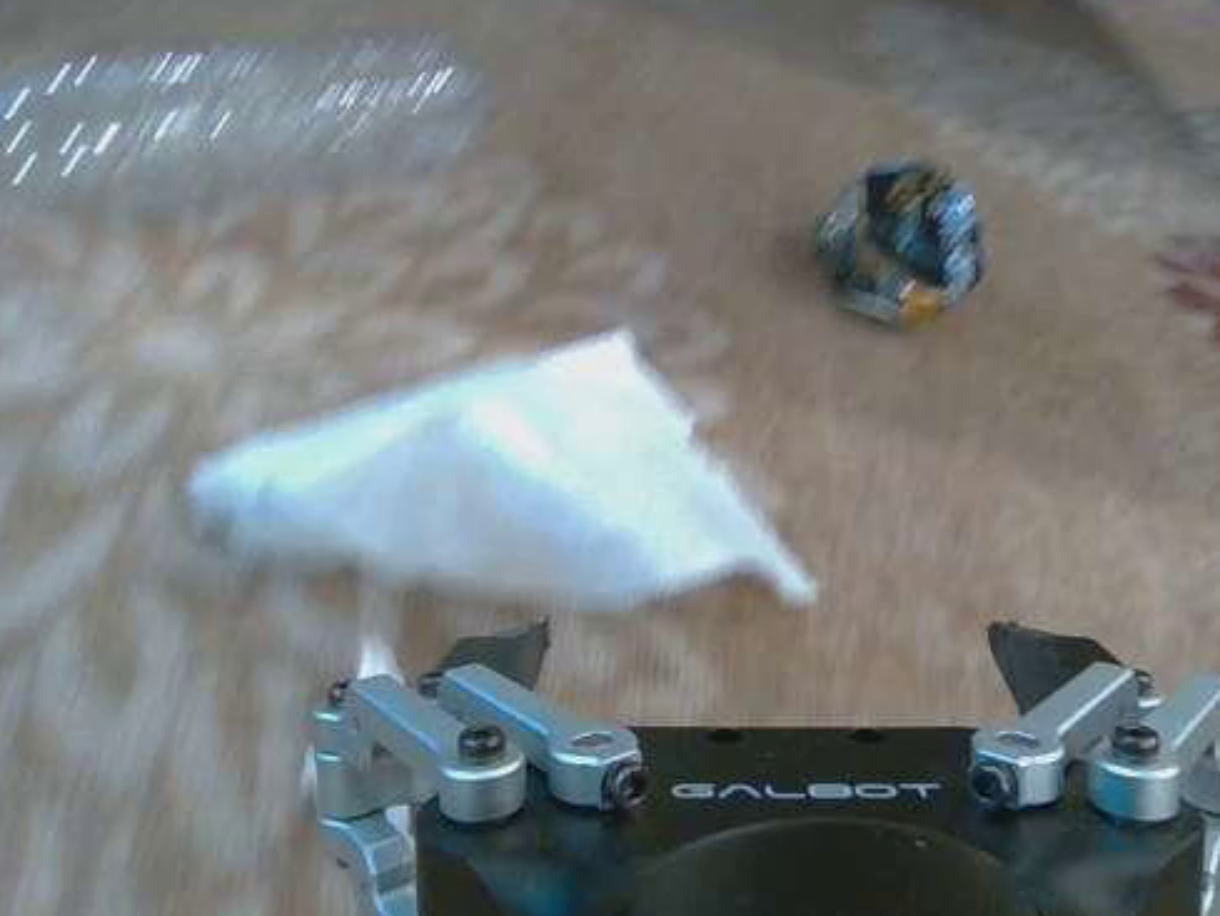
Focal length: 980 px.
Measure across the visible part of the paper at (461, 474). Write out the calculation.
Real size ~ 18.8 cm
Edge pixels: (188, 482), (724, 467)
Apparent size = sqrt((724 - 188)**2 + (482 - 467)**2) = 536 px
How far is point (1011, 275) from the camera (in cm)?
60.3
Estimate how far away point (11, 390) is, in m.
0.323
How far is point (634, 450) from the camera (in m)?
0.348
